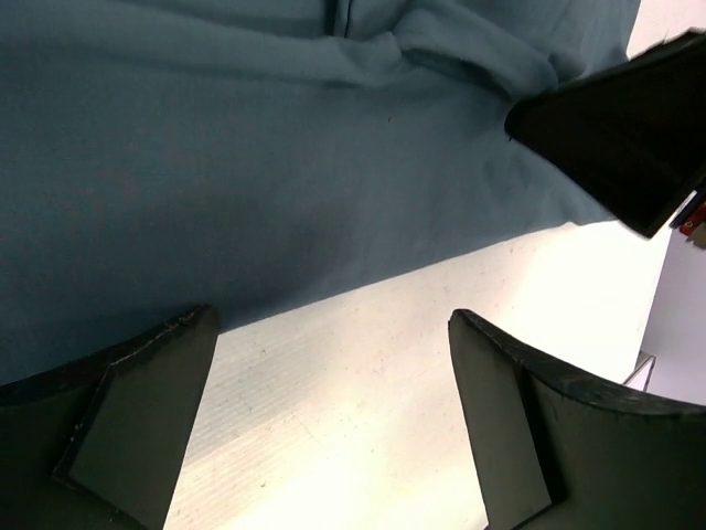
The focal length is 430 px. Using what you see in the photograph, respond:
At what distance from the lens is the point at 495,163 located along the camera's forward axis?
0.231m

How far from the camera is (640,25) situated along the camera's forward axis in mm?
303

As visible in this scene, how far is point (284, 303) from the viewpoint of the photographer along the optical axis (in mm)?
171

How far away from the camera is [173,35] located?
0.119 meters

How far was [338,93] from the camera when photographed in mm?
157

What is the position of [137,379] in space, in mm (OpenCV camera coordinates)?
(-47, 25, 98)

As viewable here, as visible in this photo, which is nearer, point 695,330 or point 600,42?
point 600,42

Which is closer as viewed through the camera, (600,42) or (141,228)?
(141,228)

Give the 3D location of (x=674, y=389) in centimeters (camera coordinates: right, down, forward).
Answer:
(48.7, 17.7, 63.2)

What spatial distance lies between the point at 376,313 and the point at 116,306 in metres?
0.118

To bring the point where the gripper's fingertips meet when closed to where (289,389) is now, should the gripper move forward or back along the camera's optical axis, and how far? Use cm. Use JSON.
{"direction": "forward", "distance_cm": 4.0}

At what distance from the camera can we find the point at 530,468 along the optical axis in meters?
0.085

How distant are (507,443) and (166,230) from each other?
0.111 m

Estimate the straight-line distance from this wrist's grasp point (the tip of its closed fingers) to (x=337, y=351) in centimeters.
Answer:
5.7

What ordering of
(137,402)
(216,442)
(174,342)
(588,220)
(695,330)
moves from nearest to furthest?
(137,402) → (174,342) → (216,442) → (588,220) → (695,330)

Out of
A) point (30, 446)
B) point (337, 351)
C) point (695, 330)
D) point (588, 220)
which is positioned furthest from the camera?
point (695, 330)

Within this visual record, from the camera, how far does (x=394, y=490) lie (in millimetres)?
276

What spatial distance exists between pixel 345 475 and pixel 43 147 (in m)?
0.207

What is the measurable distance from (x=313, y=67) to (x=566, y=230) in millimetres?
254

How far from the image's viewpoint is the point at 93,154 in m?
0.115

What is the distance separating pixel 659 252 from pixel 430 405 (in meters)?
0.418

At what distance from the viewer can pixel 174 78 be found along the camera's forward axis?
12.2 centimetres

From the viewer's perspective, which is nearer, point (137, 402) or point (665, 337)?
point (137, 402)

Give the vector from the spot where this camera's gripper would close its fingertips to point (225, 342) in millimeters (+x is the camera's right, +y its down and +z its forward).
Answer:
(-39, 11, 12)

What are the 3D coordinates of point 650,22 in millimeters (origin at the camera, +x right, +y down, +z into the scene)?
(222, -179, 312)

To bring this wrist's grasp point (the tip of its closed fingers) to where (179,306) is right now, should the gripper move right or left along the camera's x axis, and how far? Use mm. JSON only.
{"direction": "left", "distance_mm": 50}

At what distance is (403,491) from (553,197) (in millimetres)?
217
